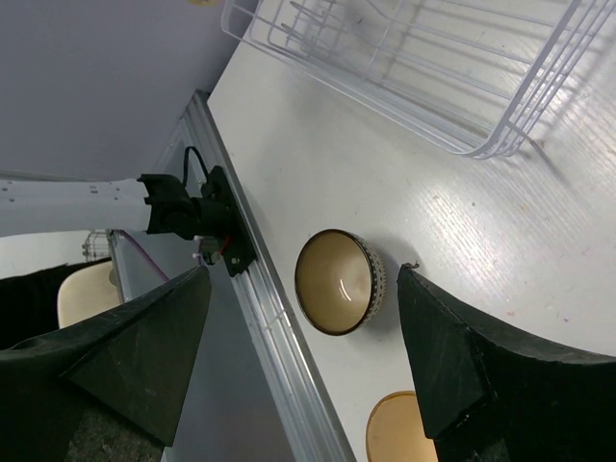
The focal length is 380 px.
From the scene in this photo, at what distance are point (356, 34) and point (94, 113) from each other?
52.9 cm

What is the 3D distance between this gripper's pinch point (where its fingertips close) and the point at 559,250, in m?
0.258

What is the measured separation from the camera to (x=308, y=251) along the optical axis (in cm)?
43.4

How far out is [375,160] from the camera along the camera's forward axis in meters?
0.443

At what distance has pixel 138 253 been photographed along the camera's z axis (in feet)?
3.100

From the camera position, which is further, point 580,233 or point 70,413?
point 580,233

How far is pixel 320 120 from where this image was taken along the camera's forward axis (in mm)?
512

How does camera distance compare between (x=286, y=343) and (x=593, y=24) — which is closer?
(x=593, y=24)

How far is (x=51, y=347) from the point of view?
71mm

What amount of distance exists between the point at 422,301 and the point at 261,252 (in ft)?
1.581

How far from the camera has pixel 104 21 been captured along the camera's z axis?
0.597 metres

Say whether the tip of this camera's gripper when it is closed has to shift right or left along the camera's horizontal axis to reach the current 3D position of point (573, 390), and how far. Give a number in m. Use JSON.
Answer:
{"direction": "right", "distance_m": 0.038}

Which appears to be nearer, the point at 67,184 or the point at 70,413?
the point at 70,413

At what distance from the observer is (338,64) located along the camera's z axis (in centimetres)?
49.3

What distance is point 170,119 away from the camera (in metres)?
0.796

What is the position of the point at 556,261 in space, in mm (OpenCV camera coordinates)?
(198, 26, 308)

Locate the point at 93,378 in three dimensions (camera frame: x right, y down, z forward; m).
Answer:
(-0.043, 0.029, 0.073)

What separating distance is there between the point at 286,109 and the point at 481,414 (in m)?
0.542

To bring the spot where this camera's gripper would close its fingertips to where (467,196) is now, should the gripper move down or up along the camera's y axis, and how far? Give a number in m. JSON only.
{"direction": "up", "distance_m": 0.050}

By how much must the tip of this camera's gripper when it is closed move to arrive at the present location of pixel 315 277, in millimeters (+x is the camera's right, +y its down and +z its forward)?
(5, 38, 299)

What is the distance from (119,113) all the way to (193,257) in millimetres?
320

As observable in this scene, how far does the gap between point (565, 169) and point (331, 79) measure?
1.000 feet

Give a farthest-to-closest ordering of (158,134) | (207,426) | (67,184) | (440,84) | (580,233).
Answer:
(158,134)
(207,426)
(67,184)
(440,84)
(580,233)

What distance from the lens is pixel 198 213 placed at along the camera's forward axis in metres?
0.590

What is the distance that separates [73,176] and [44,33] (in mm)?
312

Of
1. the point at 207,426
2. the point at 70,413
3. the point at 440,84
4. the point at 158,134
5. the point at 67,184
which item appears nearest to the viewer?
the point at 70,413

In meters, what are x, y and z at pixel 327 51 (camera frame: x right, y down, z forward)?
(0.017, -0.238, 0.505)
